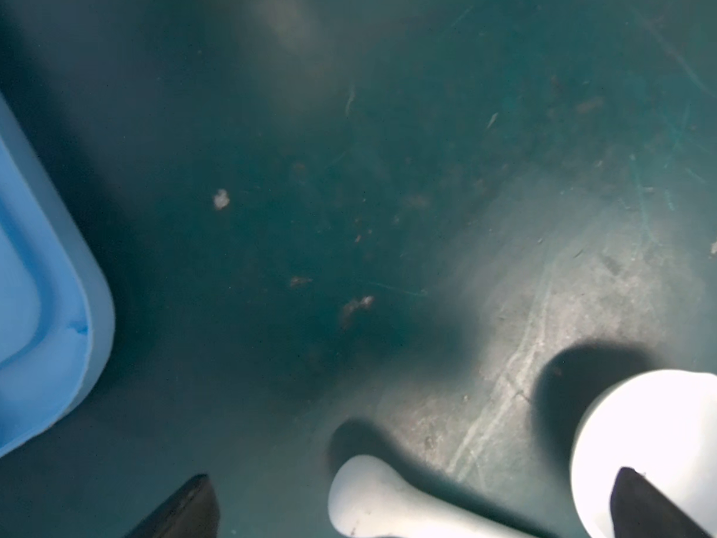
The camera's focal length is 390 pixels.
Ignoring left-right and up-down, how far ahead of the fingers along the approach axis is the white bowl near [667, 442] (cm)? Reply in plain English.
The remaining forward travel before the fingers are even with the white bowl near [667, 442] is 3.6 cm.
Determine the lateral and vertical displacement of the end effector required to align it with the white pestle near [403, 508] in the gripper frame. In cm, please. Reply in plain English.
Aiming the tool tip at the white pestle near [403, 508] without moving forward requires 0.1 cm to the left and 4.7 cm down.
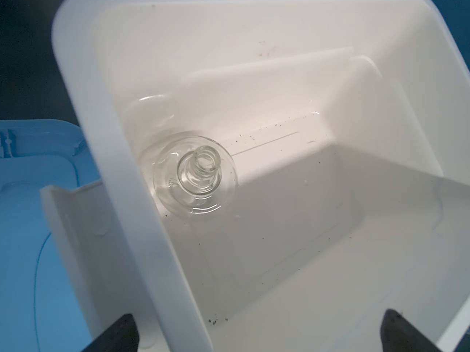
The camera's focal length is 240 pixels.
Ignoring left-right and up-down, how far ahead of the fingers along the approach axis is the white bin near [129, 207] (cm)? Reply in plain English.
The remaining forward travel before the fingers are even with the white bin near [129, 207] is 1.5 cm.
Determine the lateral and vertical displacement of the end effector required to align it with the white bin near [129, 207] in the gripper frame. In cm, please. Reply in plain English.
Aiming the tool tip at the white bin near [129, 207] without moving forward requires 4.5 cm to the left and 4.0 cm up.
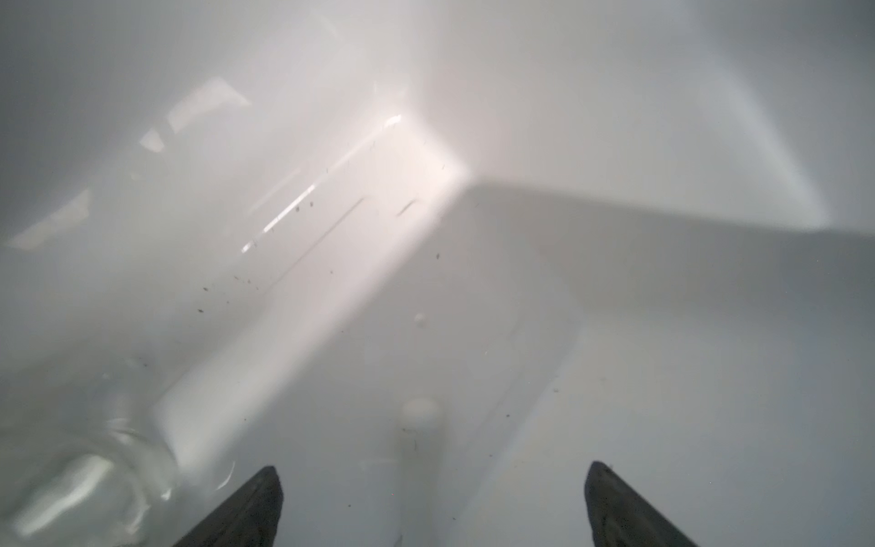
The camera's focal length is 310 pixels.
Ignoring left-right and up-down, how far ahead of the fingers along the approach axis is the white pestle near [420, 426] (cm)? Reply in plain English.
The remaining forward travel before the fingers are even with the white pestle near [420, 426] is 5.4 cm.
